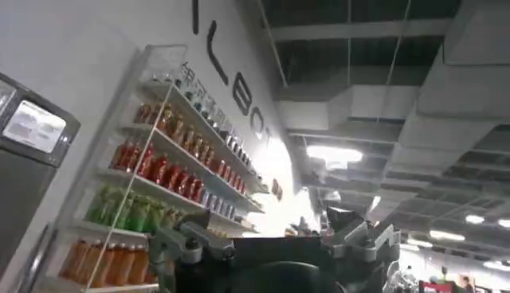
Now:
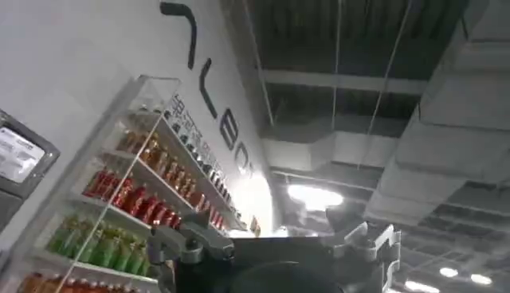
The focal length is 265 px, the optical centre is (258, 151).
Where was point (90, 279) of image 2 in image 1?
[128, 243]
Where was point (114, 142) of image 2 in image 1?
[131, 116]
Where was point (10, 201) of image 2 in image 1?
[44, 169]
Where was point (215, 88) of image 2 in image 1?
[223, 53]
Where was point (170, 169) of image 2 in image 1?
[188, 137]
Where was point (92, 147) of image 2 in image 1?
[111, 122]
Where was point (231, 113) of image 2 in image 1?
[242, 77]
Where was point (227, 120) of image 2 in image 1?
[239, 85]
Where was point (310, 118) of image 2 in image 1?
[324, 74]
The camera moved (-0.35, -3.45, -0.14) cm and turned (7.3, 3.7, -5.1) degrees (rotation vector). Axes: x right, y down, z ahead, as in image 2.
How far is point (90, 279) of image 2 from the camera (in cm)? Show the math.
In image 1: (128, 243)
Lens distortion: small
Without the rotation = (128, 243) rotated by (-7.3, -3.7, 5.1) degrees = (88, 273)
Disparity in y = 273 - 279 = -6 px, too small to triangulate
Estimated depth: about 153.2 cm
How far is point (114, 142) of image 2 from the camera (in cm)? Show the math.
In image 1: (131, 116)
Lens distortion: small
Without the rotation = (131, 116) rotated by (-7.3, -3.7, 5.1) degrees = (113, 137)
Disparity in y = 137 - 142 = -5 px, too small to triangulate
Estimated depth: about 170.1 cm
